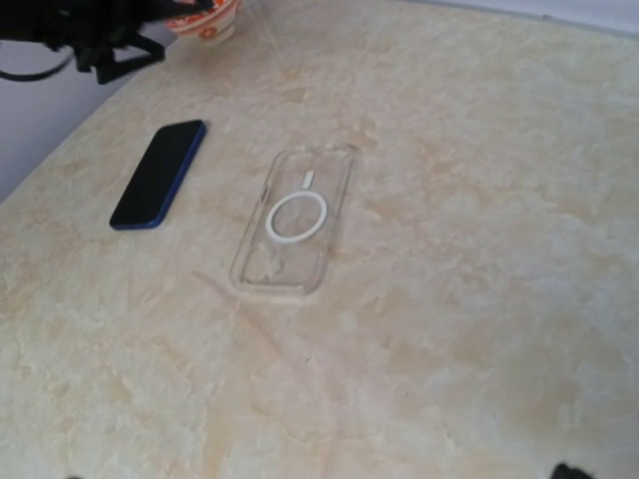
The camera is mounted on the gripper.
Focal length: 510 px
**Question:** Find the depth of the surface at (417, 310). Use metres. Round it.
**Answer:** 0.33 metres

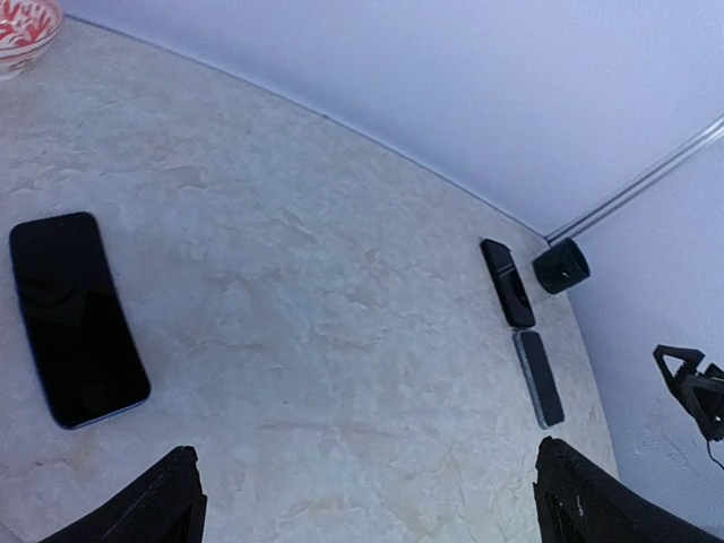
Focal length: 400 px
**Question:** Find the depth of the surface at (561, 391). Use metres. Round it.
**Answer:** 0.57 metres

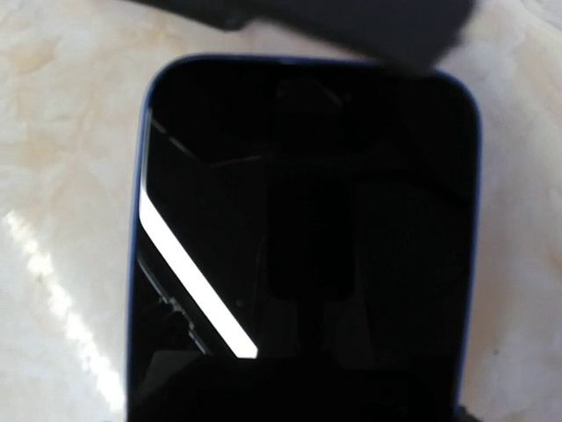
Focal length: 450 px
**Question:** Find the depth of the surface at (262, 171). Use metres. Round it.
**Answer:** 0.09 metres

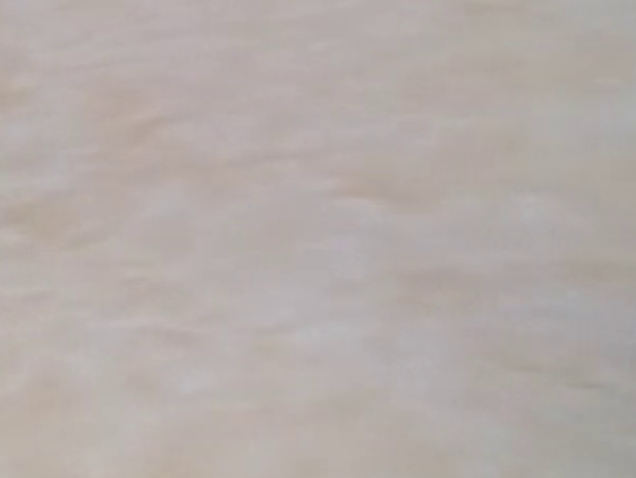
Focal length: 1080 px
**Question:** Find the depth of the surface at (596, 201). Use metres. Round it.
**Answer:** 0.37 metres

